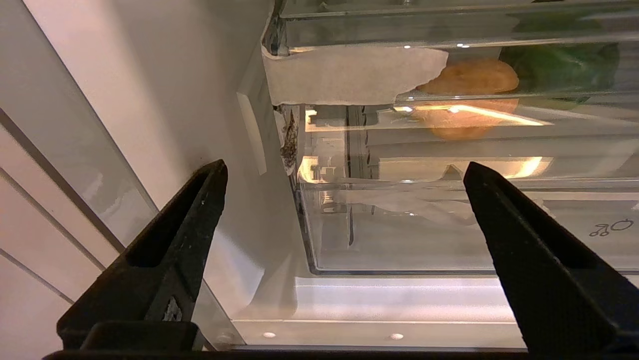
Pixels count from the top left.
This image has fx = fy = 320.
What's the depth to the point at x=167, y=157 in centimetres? 11cm.
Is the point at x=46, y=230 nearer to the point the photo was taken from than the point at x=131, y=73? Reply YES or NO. NO.
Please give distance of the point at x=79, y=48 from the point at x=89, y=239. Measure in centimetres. 14cm.
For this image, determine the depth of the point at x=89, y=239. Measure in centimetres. 19cm.
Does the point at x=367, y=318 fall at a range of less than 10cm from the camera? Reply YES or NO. NO.
